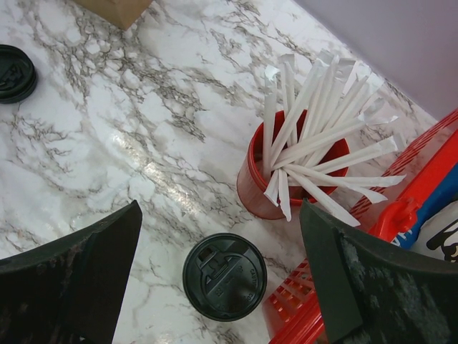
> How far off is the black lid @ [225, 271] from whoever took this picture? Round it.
29cm
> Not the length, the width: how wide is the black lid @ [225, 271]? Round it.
9cm
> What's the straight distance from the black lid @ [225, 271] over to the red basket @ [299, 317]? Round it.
12cm
